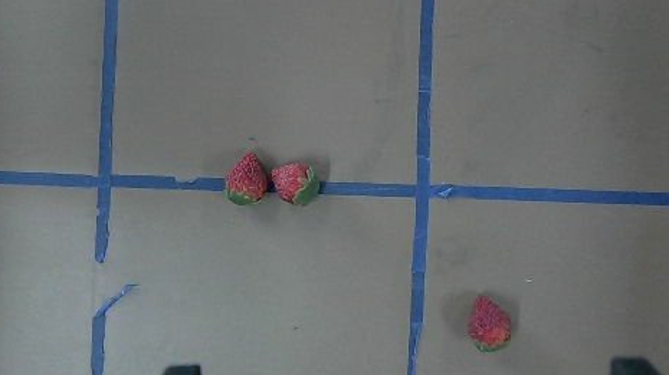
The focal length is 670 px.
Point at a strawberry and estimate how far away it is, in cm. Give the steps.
Pixel: (488, 325)
Edges: (489, 298), (489, 351)
Apparent size = 351 − 298 = 53 px
Actual size ≈ 3.9 cm
Distance = focal length × actual size ÷ apparent size = 670 × 3.9 ÷ 53 = 49.3 cm
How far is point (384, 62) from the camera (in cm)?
50.9
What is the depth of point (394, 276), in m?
0.511
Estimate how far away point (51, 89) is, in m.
0.510
